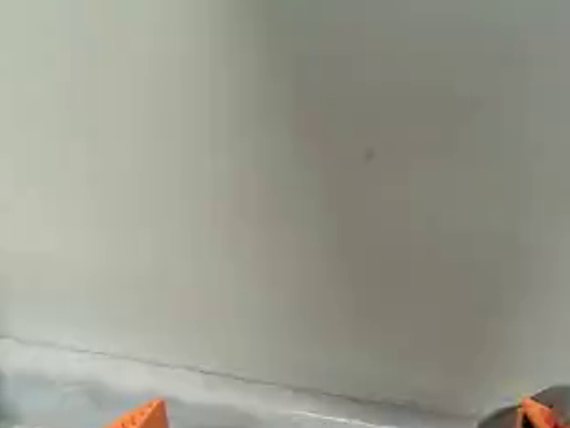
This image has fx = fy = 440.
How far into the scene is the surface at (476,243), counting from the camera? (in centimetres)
27.9 cm
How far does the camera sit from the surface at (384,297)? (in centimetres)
31.4 cm
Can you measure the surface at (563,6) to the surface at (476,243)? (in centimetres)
13.2 cm
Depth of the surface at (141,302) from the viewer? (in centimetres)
39.3 cm
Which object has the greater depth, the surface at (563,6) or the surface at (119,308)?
the surface at (119,308)
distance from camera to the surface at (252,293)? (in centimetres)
35.2 cm
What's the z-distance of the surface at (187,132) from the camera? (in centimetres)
32.4 cm
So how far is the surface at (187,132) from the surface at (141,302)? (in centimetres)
15.9 cm
